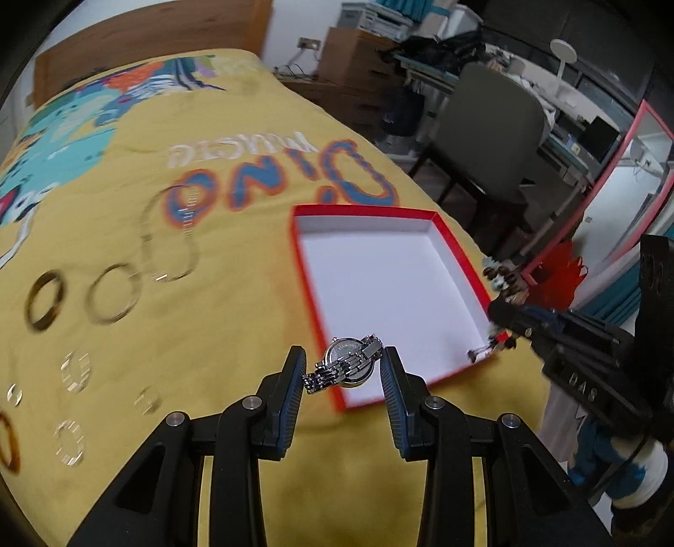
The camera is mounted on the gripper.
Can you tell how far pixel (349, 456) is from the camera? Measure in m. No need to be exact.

0.17

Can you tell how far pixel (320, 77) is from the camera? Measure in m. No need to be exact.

1.32

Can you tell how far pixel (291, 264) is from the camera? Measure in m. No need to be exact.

0.26

